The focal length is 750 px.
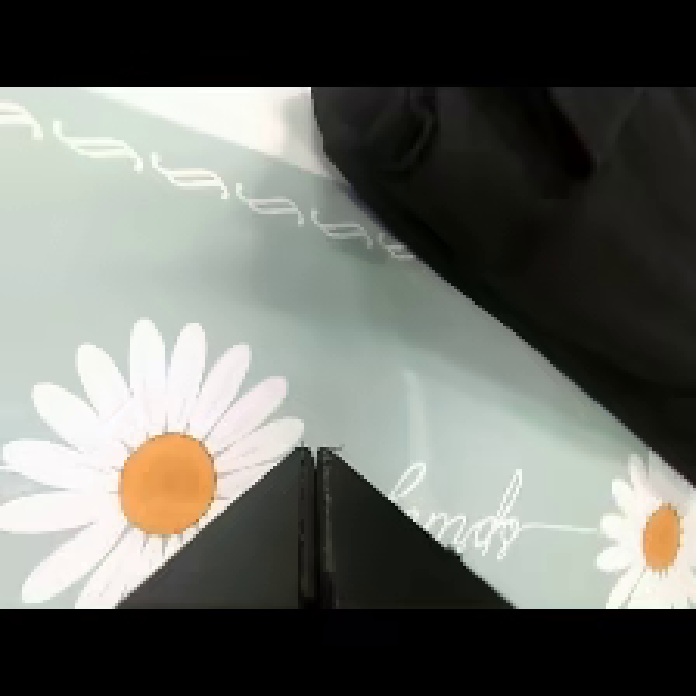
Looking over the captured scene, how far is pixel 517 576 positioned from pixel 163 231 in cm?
24.1

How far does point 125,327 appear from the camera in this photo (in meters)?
0.264

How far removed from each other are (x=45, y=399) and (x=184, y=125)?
0.369 feet

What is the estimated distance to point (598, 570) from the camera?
407 mm

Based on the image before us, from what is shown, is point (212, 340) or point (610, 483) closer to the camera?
point (212, 340)

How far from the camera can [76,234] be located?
0.255 metres

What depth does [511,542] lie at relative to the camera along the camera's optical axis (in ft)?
1.214

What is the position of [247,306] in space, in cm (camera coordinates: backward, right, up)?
(-29.0, -3.0, 2.1)

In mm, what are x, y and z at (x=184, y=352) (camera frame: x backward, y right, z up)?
(-275, -51, 3)

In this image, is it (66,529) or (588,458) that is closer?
(66,529)

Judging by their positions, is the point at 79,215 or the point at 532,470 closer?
the point at 79,215

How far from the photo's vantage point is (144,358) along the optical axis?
267 mm

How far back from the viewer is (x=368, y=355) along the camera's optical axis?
0.322 meters

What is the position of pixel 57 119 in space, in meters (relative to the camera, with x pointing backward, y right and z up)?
(-0.253, -0.090, 0.082)

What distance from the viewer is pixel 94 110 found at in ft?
0.852

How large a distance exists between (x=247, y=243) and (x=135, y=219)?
0.045 metres

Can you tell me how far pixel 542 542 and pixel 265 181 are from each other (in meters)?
0.229

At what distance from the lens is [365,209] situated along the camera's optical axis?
32.2 centimetres

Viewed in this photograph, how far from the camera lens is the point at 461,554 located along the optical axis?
13.89 inches

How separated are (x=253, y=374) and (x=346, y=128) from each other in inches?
4.22

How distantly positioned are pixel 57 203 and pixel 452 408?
194 mm
